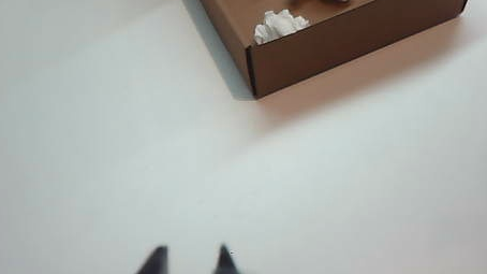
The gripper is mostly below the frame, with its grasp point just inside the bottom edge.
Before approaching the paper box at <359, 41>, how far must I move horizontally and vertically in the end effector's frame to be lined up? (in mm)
Shift 105 mm to the right and 93 mm down.
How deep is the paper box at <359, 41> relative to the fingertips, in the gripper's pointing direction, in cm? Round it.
Roughly 30 cm ahead of the tips.
